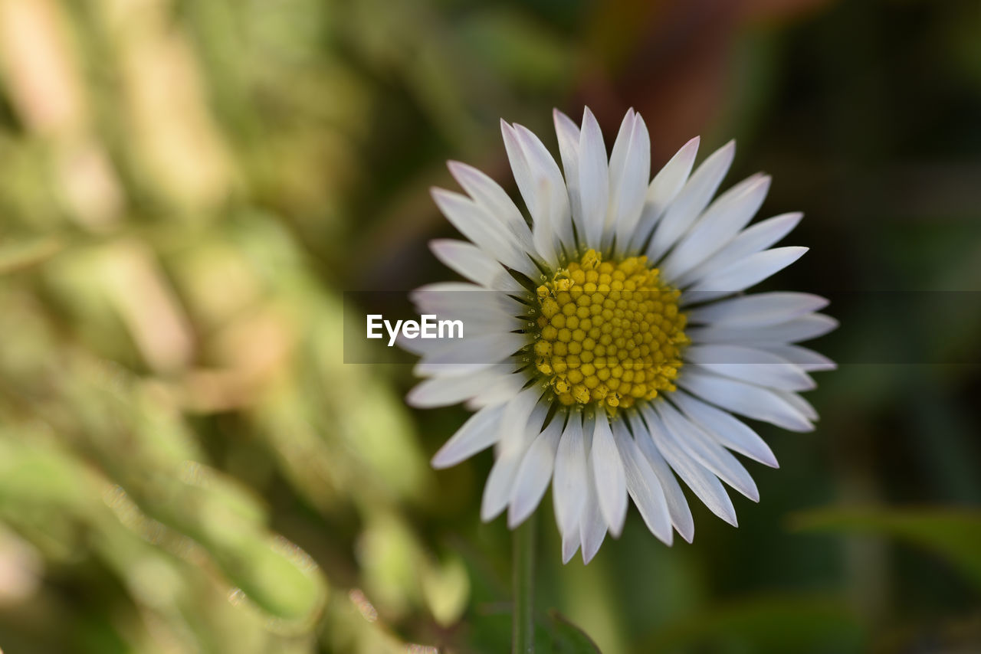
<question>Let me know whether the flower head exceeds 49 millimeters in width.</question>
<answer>nope</answer>
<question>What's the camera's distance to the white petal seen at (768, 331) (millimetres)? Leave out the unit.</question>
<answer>53</answer>
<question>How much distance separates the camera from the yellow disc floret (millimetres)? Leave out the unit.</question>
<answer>54</answer>
